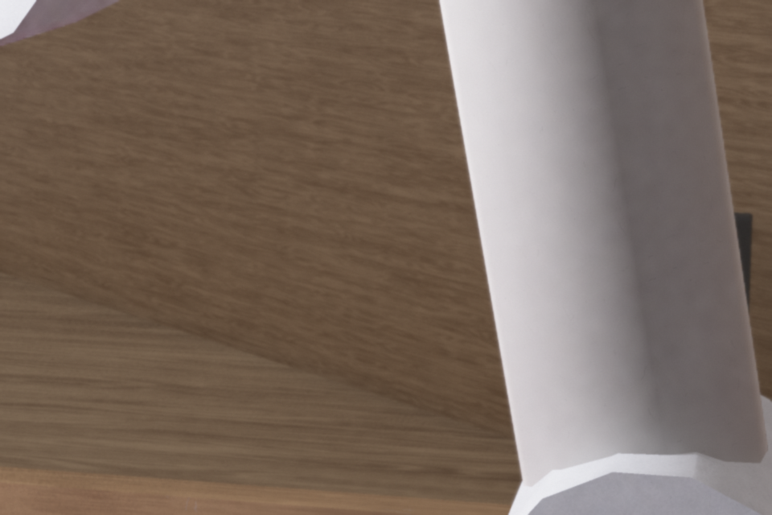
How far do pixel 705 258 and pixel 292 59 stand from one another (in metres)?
3.545

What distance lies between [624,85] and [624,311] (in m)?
0.067

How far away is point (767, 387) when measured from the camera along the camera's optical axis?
3.290 meters

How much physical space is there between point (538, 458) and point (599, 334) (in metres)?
0.051

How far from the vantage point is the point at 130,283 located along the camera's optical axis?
15.383ft

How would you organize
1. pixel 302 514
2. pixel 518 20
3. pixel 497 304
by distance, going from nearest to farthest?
pixel 518 20
pixel 497 304
pixel 302 514

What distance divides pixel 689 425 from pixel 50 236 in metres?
4.448

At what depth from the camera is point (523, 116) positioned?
1.867 ft

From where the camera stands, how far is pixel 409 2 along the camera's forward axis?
3.790m

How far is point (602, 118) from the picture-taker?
56.2cm

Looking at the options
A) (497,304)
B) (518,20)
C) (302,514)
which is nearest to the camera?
(518,20)

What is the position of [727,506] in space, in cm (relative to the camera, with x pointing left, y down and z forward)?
(-10.0, 7.3, 56.3)

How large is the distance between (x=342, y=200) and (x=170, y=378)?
558 mm

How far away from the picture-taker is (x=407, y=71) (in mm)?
3828

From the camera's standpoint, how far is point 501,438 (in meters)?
3.786

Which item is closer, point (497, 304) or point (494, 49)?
point (494, 49)

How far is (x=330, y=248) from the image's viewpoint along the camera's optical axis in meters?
4.100

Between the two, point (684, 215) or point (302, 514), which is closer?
point (684, 215)

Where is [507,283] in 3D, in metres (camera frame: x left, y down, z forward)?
(-0.037, 0.008, 0.594)

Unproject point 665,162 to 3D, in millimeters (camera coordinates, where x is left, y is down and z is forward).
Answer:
(-83, -28, 569)

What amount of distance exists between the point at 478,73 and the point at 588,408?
10.7 centimetres

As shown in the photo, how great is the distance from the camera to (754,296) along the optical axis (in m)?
3.278
